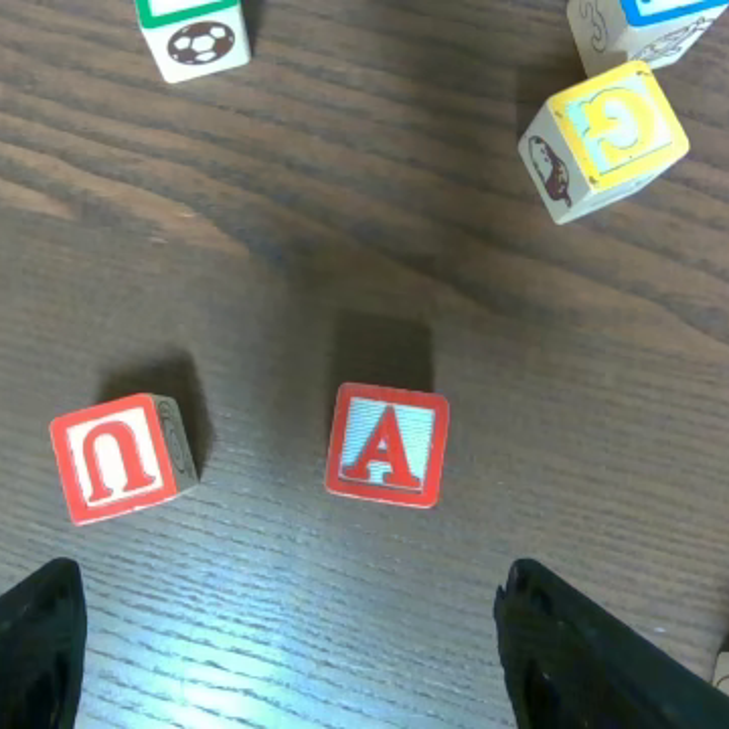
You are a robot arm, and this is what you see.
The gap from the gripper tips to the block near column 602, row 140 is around 15.4 cm.
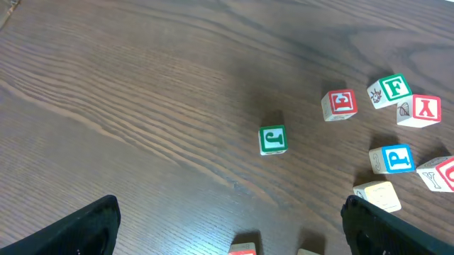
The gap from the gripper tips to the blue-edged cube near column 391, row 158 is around 24.1 cm.
